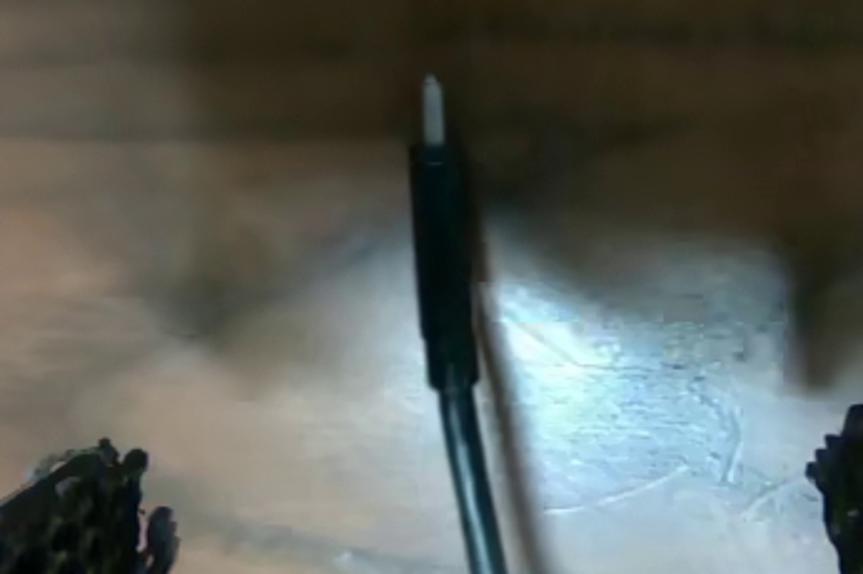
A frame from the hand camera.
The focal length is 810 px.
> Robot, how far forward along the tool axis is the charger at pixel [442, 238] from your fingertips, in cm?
around 1.7cm
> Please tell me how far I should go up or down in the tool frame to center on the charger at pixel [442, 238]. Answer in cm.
up by 2.7cm
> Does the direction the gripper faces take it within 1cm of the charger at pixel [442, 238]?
nope
